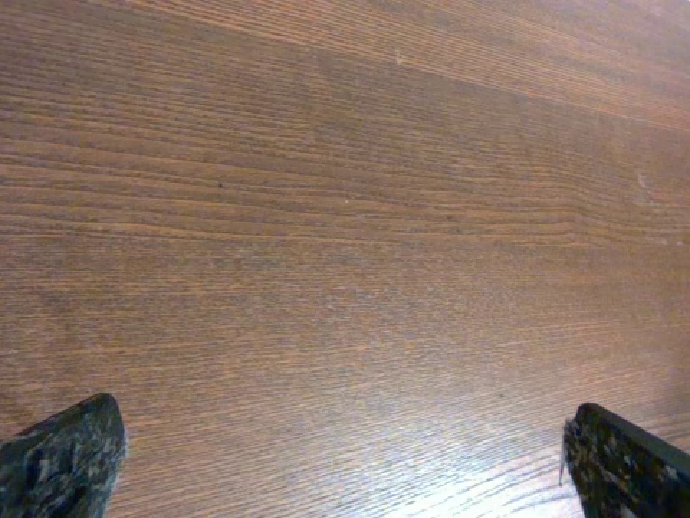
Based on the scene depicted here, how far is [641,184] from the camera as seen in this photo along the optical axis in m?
0.375

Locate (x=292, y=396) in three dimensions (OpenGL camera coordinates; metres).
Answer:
(-0.024, -0.063, -0.214)

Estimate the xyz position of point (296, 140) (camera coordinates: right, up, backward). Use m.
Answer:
(-0.024, 0.059, -0.235)

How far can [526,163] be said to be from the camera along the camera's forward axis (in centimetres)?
31.3

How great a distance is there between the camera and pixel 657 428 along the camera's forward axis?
1.105 ft

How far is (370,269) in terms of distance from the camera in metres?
0.243

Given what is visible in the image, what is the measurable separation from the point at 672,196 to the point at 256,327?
38.0 centimetres

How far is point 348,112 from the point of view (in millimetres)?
252

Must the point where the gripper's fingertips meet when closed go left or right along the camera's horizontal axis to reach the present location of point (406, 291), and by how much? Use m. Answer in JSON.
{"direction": "right", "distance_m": 0.032}

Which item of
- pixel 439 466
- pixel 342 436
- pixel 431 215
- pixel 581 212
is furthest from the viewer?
pixel 581 212

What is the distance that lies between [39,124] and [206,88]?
0.070 m

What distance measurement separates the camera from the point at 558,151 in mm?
330

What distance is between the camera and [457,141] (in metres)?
0.286

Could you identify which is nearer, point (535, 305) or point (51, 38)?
point (51, 38)

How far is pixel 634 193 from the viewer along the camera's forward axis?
36.7cm

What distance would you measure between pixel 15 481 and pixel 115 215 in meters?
0.143

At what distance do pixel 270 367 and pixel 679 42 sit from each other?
1.640ft

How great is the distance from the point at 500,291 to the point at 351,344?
0.356 feet

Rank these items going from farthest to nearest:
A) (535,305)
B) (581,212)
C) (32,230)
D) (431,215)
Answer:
(581,212) > (535,305) > (431,215) > (32,230)

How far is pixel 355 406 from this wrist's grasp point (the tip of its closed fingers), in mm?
138

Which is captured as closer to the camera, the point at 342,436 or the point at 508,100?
the point at 342,436

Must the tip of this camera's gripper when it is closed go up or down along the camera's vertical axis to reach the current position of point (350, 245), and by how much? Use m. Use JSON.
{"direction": "up", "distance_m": 0.041}

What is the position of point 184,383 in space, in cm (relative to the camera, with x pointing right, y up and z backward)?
(-6.6, -5.1, -19.4)

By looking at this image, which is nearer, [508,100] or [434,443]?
[434,443]

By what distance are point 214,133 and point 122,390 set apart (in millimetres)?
117

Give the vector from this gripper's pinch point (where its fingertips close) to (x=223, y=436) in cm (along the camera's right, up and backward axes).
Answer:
(-5.3, -4.1, -10.3)

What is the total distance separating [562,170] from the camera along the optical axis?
0.330 m
